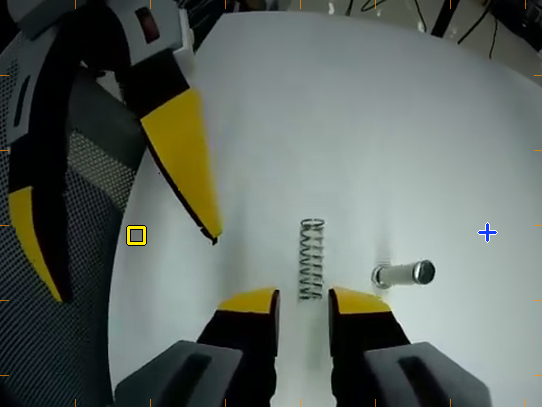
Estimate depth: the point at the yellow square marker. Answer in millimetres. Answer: The point at the yellow square marker lies at roughly 169 millimetres from the camera.
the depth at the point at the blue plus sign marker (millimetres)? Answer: Seen from the camera, the point at the blue plus sign marker lies at a depth of 139 millimetres.
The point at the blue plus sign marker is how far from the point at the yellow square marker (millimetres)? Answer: The distance from the point at the yellow square marker to the point at the blue plus sign marker is 290 millimetres.
